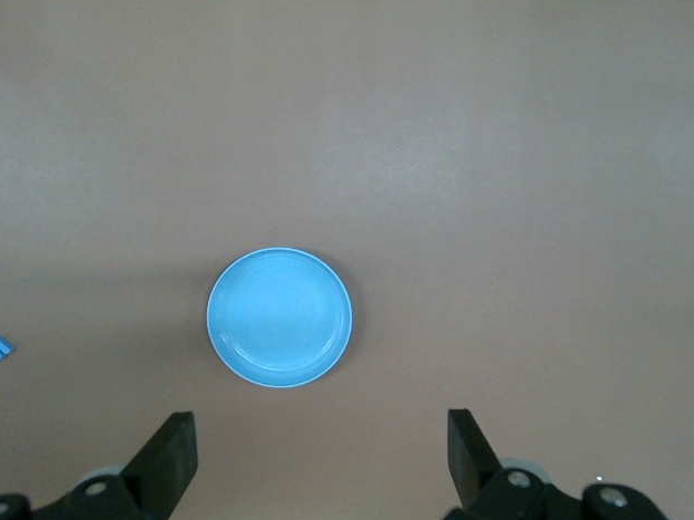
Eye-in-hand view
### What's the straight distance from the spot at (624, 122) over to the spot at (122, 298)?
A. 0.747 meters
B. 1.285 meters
A

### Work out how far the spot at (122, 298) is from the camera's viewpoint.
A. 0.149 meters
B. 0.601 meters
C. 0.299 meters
B

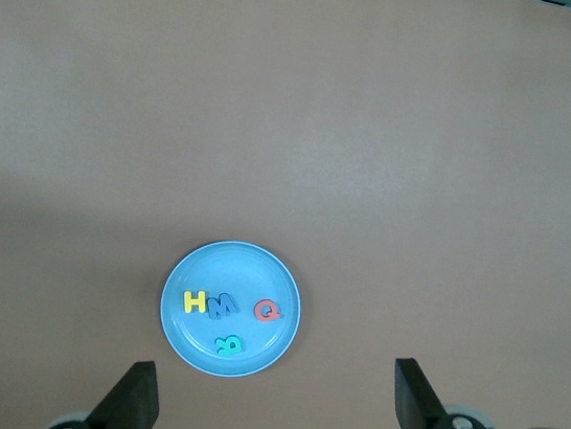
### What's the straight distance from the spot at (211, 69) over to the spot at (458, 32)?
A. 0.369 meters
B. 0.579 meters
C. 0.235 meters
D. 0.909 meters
A

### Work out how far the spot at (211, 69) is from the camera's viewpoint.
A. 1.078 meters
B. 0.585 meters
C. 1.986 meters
B

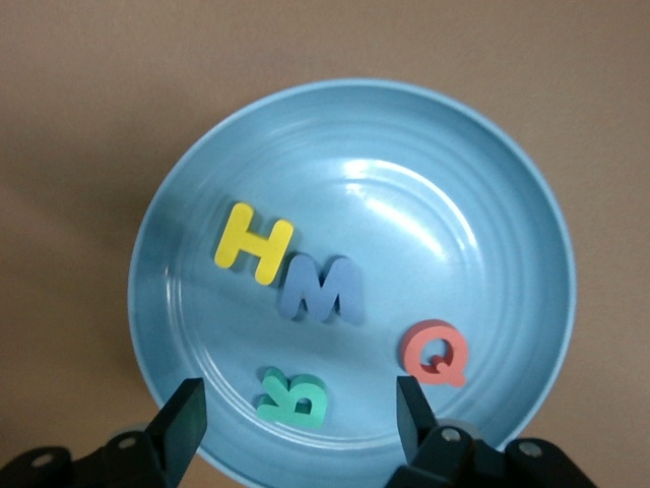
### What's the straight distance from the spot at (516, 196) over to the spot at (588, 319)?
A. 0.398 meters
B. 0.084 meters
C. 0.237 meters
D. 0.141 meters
B

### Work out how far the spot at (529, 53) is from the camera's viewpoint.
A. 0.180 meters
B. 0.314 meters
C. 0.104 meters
A

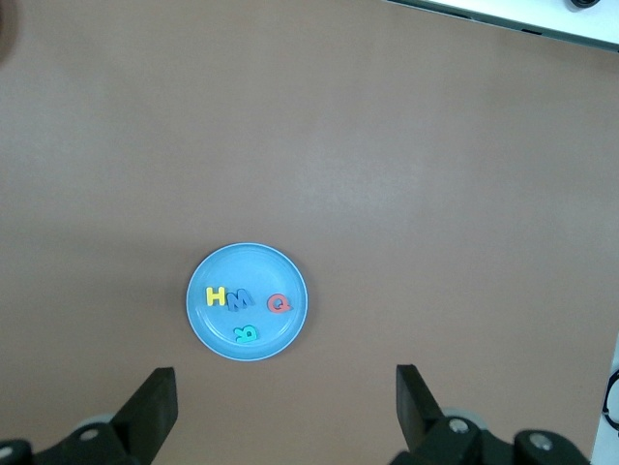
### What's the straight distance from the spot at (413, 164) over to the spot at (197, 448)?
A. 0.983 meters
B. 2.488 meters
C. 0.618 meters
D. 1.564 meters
C

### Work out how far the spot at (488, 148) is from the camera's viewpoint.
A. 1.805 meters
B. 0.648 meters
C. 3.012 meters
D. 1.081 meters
B

